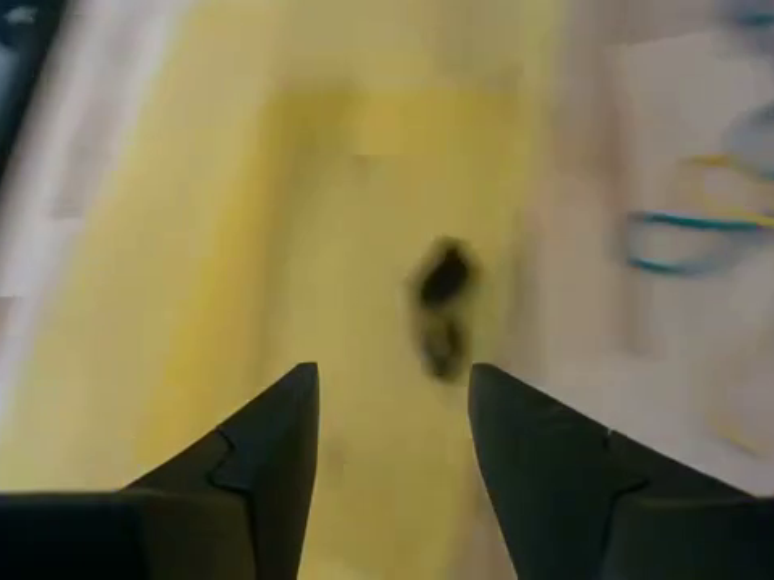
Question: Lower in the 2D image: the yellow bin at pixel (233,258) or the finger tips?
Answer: the finger tips

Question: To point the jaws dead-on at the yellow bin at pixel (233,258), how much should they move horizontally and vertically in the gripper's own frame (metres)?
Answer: 0.074 m left and 0.023 m down

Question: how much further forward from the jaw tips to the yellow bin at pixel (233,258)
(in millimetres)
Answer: 178 mm

